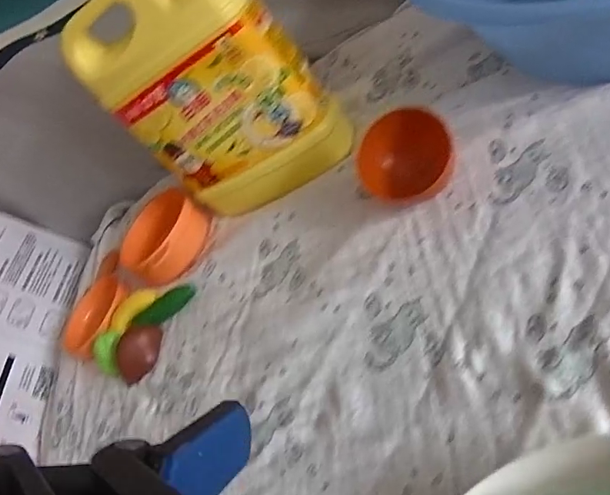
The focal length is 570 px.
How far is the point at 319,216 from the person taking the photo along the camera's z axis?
1.405 feet

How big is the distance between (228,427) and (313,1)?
0.477 meters

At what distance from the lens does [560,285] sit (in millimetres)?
274

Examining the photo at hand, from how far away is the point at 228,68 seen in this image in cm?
40.2

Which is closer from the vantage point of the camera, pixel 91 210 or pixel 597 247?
pixel 597 247

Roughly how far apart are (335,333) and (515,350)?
121mm

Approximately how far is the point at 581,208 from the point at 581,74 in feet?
0.327

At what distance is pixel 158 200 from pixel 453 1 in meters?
0.360

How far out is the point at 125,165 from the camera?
2.257ft

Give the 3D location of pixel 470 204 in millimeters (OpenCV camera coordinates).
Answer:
(102, -27, 346)

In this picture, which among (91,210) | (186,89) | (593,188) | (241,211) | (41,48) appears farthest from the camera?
(91,210)

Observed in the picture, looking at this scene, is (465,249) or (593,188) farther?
(465,249)

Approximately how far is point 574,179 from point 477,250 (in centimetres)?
7.2

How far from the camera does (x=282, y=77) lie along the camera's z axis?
414 millimetres

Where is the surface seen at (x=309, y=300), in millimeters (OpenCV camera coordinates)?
(3, 36, 385)

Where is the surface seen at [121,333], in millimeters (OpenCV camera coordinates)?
(-169, 74, 496)

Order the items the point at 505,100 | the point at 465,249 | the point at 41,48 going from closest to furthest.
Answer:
the point at 465,249
the point at 505,100
the point at 41,48

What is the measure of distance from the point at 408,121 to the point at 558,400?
206mm

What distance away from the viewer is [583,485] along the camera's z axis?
0.193 m

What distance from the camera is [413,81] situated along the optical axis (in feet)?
1.471

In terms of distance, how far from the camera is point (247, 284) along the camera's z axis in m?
0.446

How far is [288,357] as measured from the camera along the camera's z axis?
36.7cm
